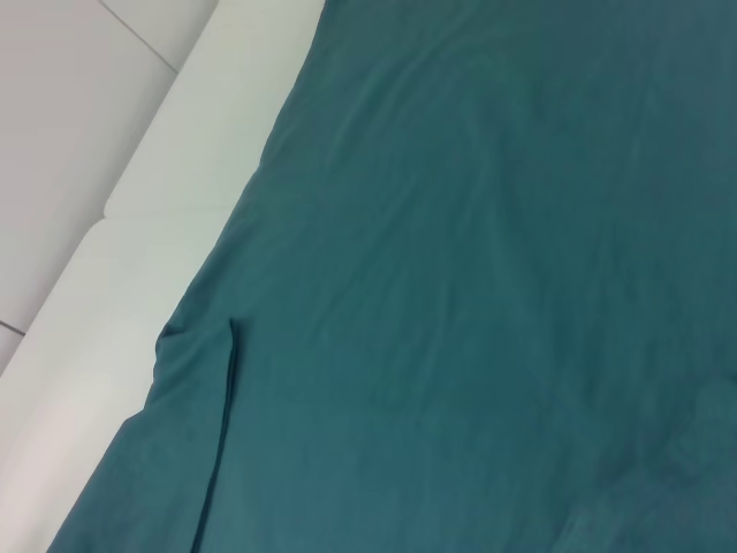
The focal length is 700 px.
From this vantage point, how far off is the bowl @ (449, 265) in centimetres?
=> Not in this picture.
How far off is the spot at pixel (191, 520) from the spot at pixel (349, 266) in centimetres?
=> 19.3 centimetres.
Estimate the distance between the camera and the cloth @ (484, 289). (in centimetres)
=> 40.1 centimetres.
